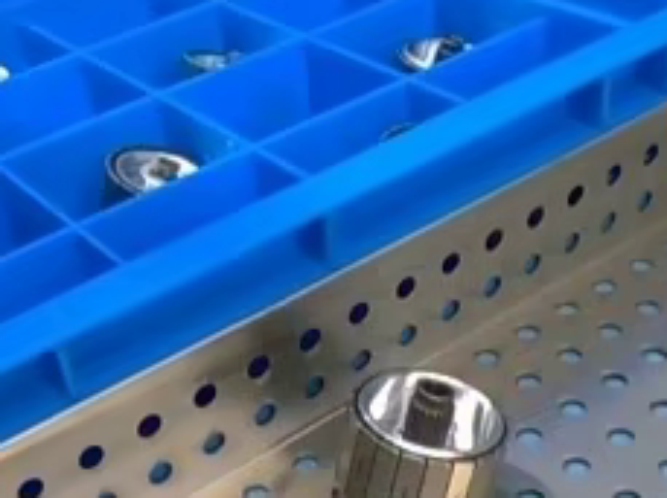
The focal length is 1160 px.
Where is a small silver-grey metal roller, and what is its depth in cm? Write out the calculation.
Position in the image: (423, 429)
Endpoints: (351, 439), (496, 470)
Size in pixels = √((496 - 351)² + (470 - 439)²) = 148 px
True size ≈ 3.1 cm
Distance from the camera = focal length · true size / size in pixels = 1160 · 3.1 / 148 = 24.3 cm
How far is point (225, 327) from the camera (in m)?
0.263
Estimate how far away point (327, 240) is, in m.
0.264
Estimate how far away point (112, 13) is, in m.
0.448
